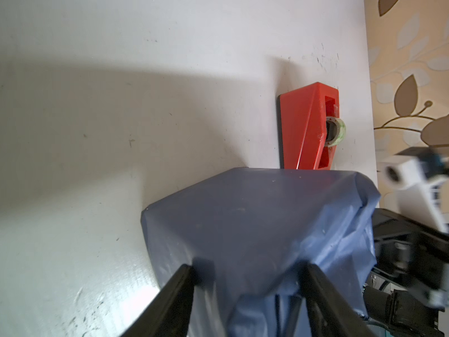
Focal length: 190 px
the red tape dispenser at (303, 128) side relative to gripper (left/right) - right
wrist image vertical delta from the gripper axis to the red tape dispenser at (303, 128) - 2.0cm up
